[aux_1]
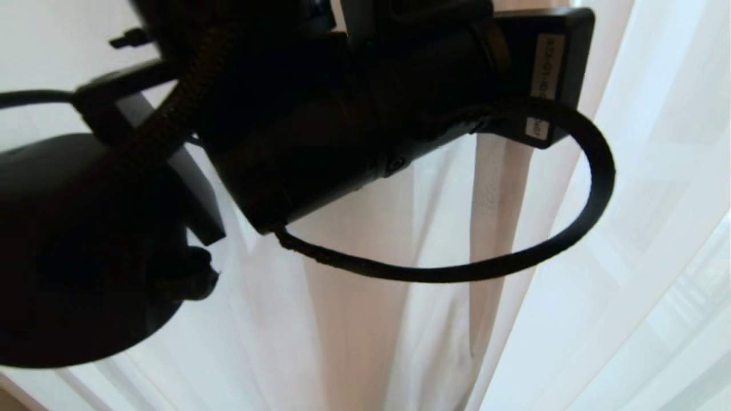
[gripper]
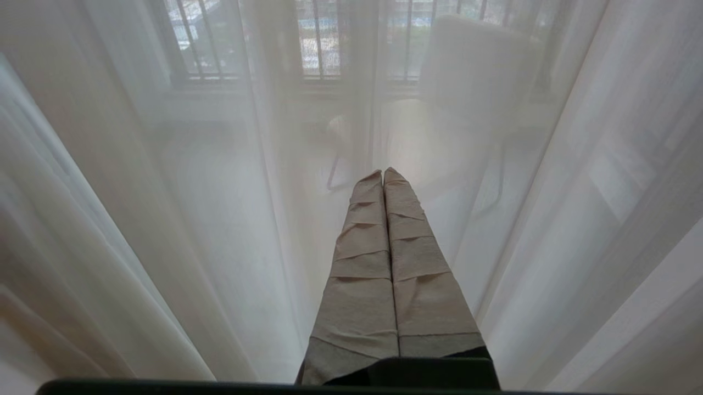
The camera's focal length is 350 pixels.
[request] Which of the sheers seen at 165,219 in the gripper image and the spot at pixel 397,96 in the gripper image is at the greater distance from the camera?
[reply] the sheers seen at 165,219 in the gripper image
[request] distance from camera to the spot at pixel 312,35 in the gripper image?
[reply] approx. 36.9 cm
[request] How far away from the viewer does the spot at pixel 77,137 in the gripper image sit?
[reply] approx. 43.0 cm
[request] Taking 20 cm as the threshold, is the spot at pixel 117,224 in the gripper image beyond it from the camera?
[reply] yep
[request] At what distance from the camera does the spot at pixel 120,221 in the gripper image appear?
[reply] approx. 52.0 cm
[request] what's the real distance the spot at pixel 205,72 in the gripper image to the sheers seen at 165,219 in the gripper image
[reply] approx. 25.3 cm
